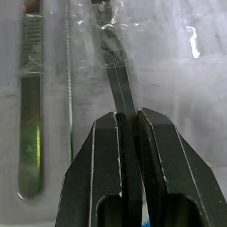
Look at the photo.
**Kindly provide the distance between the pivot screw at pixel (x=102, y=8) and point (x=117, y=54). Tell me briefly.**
26 millimetres

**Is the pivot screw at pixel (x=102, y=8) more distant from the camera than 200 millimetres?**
No

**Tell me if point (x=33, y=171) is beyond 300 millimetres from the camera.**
No

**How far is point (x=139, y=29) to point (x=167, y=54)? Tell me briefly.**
About 18 millimetres, straight-line.

